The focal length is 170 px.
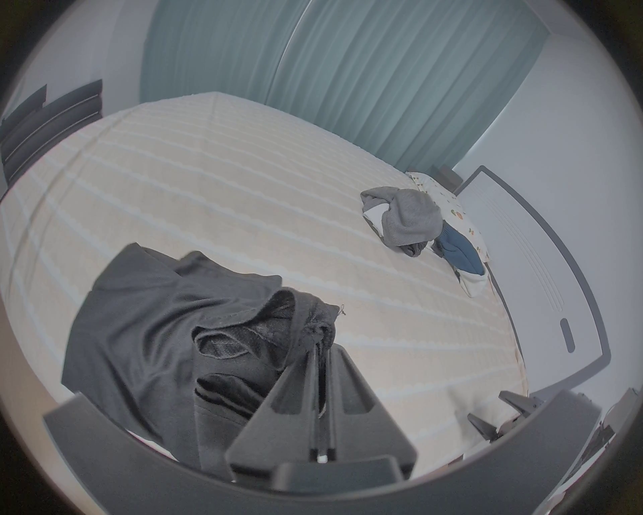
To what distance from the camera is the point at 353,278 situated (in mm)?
298

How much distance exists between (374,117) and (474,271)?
1.282 m

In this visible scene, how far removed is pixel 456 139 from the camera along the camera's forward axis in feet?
3.511

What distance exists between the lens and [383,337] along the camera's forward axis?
0.253m

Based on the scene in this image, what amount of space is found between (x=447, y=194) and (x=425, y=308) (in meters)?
1.011

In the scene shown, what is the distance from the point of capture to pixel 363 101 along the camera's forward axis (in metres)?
0.992

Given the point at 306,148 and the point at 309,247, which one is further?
the point at 306,148

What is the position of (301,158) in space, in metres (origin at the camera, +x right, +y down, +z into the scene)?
(-0.059, -0.317, 0.510)

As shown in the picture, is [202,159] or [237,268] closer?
[237,268]

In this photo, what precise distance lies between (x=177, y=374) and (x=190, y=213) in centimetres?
22.6

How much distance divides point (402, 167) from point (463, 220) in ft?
3.045

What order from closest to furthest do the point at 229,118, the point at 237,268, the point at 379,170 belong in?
the point at 237,268
the point at 229,118
the point at 379,170

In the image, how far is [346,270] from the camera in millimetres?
303

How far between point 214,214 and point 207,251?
75 mm

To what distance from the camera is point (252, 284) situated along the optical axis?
19.8 centimetres

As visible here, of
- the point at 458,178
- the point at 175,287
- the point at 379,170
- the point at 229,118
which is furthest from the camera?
the point at 458,178

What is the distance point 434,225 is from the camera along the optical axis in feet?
1.261

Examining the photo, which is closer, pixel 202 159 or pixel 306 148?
pixel 202 159

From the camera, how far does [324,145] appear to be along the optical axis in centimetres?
71.0

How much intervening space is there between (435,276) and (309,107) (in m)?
1.408

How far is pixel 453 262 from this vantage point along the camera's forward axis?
20.12 inches

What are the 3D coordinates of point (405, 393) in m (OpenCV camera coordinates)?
(0.131, 0.208, 0.208)

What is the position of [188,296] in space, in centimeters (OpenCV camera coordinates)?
(-13.3, 3.9, 14.8)
